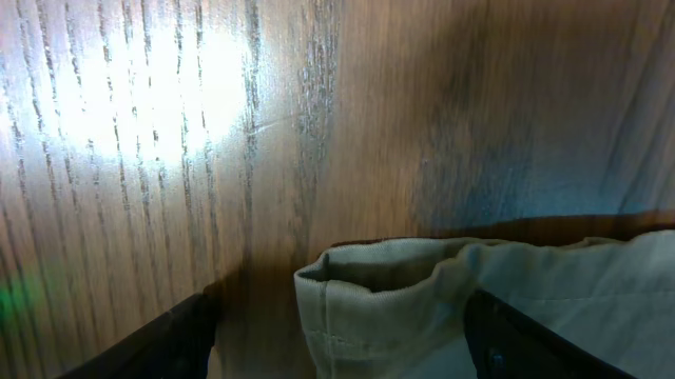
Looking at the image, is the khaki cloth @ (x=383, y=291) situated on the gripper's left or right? right
